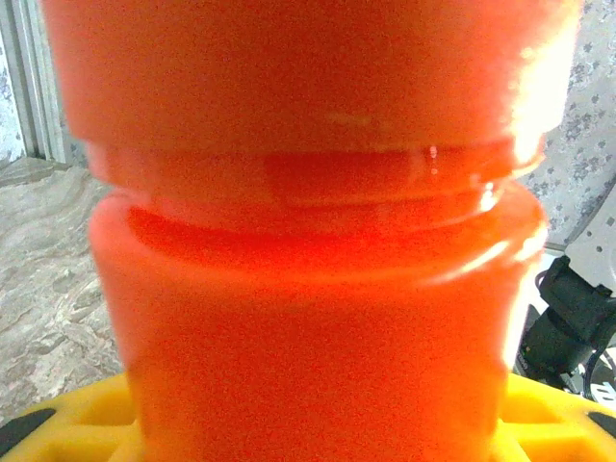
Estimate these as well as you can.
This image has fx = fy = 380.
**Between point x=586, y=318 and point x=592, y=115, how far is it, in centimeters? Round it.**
I'd say 42 cm.

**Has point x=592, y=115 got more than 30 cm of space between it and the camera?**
yes

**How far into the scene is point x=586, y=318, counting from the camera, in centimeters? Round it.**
It's roughly 39 cm from the lens.

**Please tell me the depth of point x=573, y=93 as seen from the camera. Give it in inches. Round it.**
Point x=573, y=93 sits about 24 in away.

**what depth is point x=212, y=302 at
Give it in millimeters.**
Looks like 48 mm.

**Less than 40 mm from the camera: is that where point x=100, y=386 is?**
no

